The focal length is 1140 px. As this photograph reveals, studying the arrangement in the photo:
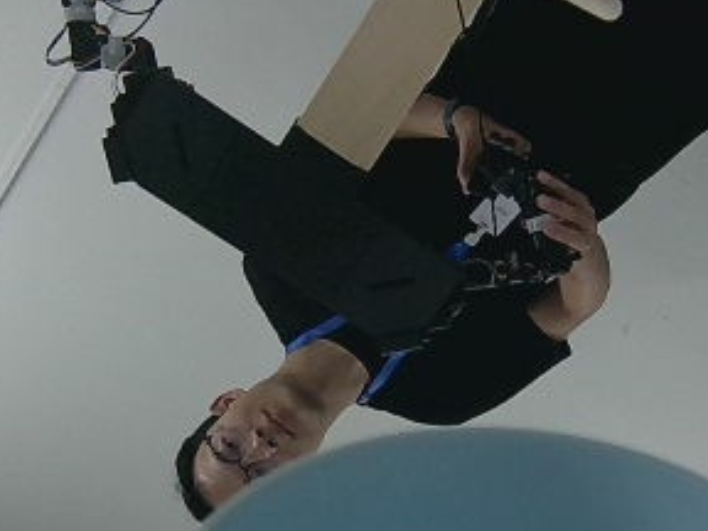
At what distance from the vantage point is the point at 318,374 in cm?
174.7

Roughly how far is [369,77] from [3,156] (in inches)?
61.76

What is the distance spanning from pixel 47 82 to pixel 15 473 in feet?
3.006

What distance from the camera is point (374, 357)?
1775 millimetres

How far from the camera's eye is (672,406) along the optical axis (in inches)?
103.54

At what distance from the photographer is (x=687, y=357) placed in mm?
2610

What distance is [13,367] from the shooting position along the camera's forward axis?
2.672 m

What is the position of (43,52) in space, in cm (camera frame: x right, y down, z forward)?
(-67.9, -46.4, 255.1)

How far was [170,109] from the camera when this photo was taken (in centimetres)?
124.3

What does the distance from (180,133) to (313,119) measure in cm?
14.4

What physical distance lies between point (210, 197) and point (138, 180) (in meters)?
0.079

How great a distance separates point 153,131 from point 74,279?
1.459 m

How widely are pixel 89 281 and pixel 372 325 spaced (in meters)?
1.480

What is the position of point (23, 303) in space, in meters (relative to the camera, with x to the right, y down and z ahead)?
(-0.757, 0.089, 2.646)

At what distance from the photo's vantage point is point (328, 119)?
1.249 m

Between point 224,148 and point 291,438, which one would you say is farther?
point 291,438

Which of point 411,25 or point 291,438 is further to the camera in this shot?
point 291,438

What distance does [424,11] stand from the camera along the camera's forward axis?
122.6 cm

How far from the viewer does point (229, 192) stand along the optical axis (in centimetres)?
125.8

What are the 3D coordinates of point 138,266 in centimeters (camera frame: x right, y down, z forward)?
(-48.9, 0.4, 262.2)
